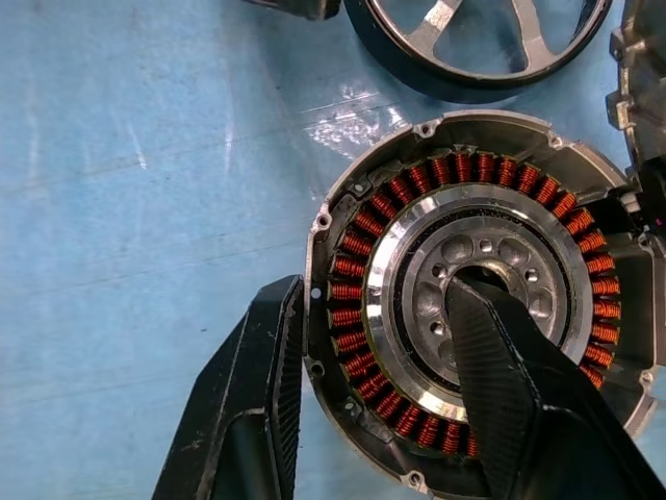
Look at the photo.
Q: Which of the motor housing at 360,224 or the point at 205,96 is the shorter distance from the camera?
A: motor housing at 360,224
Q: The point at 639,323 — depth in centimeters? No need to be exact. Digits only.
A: 10
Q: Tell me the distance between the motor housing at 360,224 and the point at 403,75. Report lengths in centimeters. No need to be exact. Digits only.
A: 5
